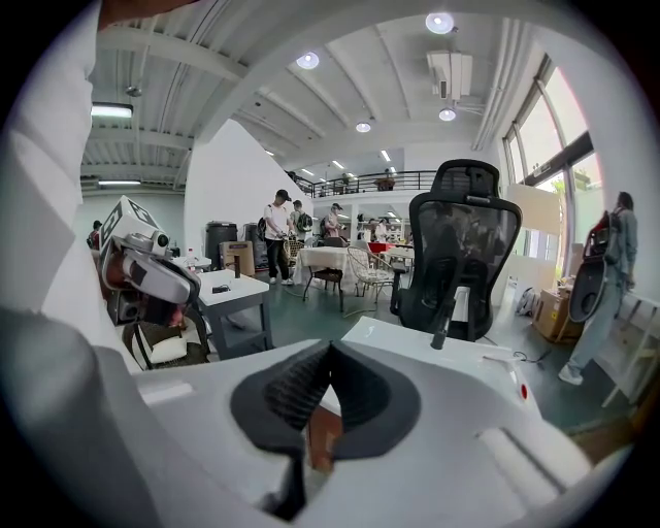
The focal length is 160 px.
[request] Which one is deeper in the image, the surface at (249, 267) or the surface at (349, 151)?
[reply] surface at (349, 151)
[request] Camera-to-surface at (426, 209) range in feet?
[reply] 1.9
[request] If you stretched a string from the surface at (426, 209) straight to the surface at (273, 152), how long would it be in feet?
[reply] 26.2
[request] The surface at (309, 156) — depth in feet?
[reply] 20.6
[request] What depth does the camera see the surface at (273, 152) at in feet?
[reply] 20.0
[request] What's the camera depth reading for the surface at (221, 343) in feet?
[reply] 2.4
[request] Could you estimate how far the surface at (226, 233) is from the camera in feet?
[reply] 8.6
